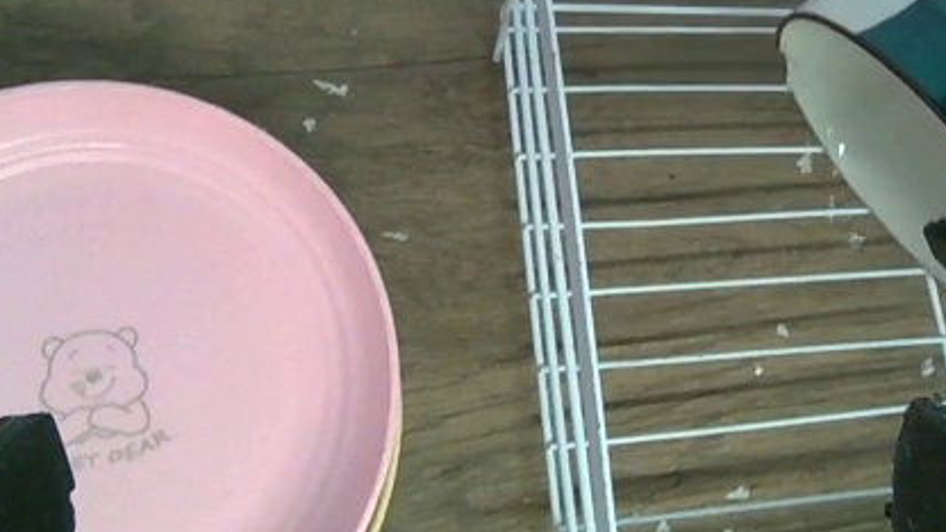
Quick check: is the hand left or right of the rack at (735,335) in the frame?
left
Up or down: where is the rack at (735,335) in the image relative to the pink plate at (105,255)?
down
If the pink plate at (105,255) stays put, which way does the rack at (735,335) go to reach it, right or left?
left
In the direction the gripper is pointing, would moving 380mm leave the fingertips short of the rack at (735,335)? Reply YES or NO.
NO
